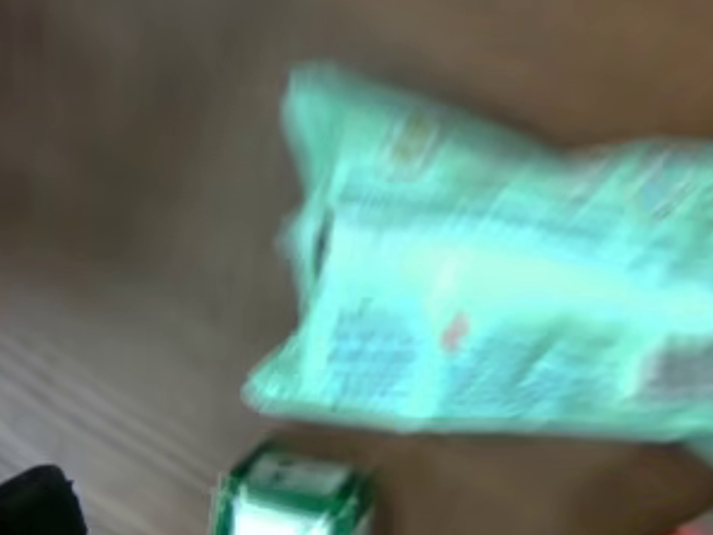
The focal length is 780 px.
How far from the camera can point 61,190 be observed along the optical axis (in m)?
0.23

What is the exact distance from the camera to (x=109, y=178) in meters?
0.22

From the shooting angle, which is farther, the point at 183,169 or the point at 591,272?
the point at 183,169

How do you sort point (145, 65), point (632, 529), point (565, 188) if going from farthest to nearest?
point (145, 65), point (632, 529), point (565, 188)

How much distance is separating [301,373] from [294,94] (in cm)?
6.7

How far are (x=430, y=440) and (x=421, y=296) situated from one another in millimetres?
51

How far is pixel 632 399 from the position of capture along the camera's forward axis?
0.570 feet

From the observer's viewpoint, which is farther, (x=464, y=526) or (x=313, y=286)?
(x=464, y=526)

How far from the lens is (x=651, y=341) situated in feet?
0.56

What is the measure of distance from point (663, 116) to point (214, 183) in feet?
0.40

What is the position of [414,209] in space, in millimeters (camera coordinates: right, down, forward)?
(13, -13, 175)

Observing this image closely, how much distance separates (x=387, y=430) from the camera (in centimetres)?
21.1

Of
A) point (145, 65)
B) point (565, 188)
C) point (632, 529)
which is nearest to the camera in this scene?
point (565, 188)

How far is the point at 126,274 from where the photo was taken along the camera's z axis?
223 mm

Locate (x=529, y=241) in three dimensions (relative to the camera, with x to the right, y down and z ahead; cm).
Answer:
(3.9, -0.6, 17.0)

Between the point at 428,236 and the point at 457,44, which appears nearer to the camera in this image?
the point at 428,236

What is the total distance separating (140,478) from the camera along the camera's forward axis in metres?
0.22

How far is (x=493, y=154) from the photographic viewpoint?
0.564 feet

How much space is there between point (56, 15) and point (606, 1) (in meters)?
0.15

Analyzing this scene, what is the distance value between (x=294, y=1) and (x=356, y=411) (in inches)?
4.33

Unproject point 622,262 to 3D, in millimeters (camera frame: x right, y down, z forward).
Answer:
(59, -1, 167)

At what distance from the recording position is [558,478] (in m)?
0.20

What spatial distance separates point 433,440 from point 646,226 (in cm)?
8.2
